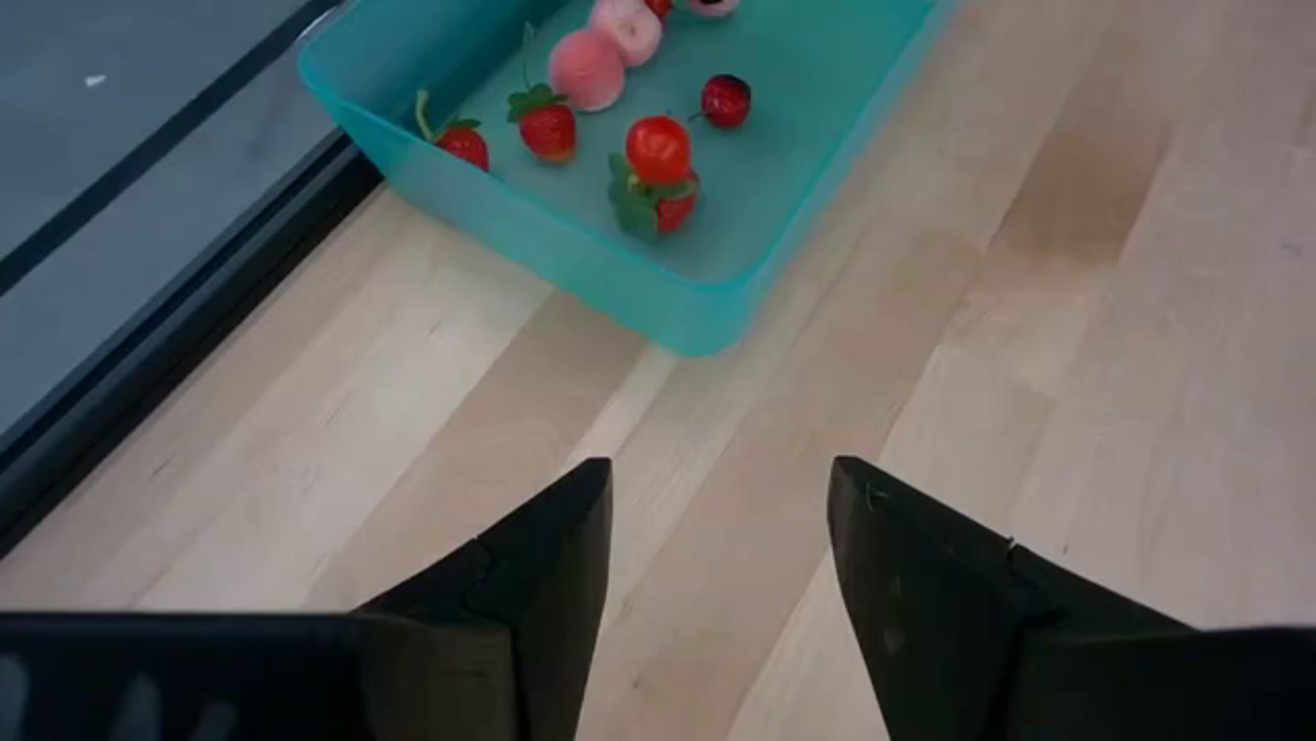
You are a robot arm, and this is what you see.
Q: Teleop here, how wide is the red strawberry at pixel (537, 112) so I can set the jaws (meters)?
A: 0.023 m
